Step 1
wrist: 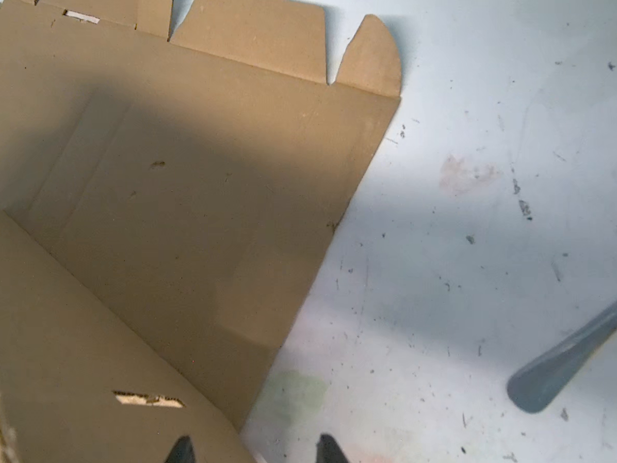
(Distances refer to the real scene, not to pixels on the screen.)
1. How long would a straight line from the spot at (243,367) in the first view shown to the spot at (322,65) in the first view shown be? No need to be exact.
Approximately 0.21 metres.
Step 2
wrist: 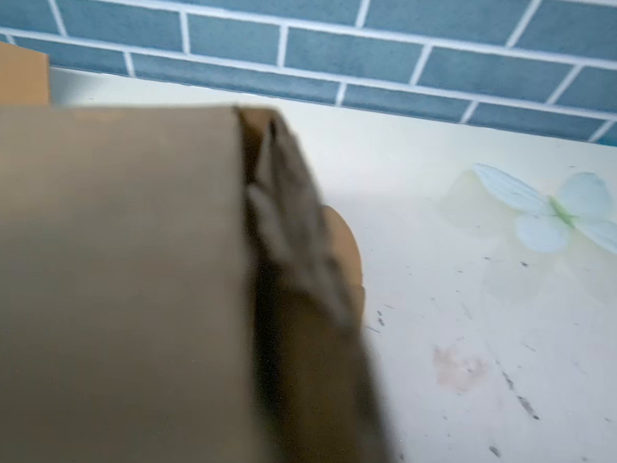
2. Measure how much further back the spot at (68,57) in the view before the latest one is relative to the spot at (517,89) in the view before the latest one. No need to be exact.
Approximately 0.09 metres.
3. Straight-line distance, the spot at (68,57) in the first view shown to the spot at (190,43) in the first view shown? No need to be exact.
Approximately 0.15 metres.
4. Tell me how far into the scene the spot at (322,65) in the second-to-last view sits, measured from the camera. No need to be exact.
Approximately 0.27 metres.
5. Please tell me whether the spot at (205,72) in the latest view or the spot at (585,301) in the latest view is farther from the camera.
The spot at (205,72) in the latest view.
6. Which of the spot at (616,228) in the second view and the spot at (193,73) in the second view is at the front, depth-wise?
The spot at (616,228) in the second view.
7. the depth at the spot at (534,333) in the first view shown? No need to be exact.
Approximately 0.20 metres.
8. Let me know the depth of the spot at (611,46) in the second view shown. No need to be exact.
Approximately 0.34 metres.
